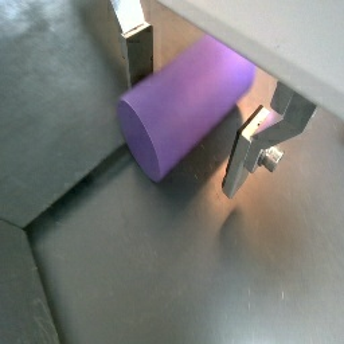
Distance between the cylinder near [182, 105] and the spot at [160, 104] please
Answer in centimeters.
roughly 1.4 centimeters
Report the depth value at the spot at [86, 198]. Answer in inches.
roughly 6.2 inches
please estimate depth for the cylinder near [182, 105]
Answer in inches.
roughly 5.2 inches
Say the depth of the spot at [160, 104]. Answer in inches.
roughly 5.0 inches
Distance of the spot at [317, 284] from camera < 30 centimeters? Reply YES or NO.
YES
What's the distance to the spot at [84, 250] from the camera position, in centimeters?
roughly 13.7 centimeters
